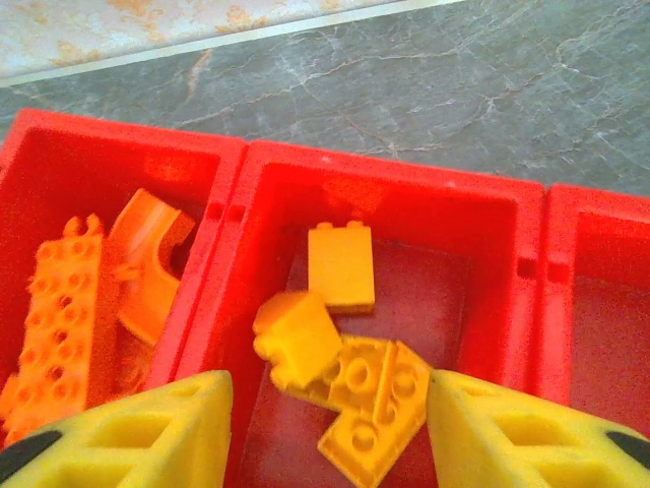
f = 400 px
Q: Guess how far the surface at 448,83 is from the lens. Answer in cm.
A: 25.7 cm.
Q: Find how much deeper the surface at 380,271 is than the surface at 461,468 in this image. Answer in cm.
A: 15.1 cm.
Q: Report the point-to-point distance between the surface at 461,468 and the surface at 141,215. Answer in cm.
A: 20.5 cm.
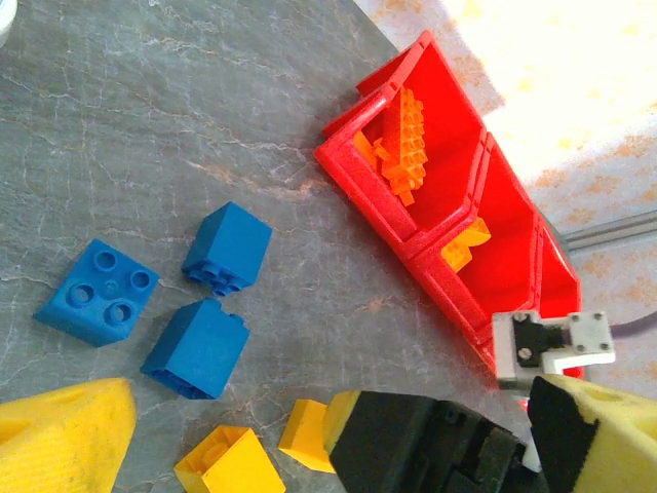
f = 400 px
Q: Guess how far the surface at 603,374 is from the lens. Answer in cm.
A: 70.6 cm.
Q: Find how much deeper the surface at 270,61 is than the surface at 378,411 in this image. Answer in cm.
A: 14.3 cm.
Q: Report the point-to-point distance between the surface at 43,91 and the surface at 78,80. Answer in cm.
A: 2.1 cm.
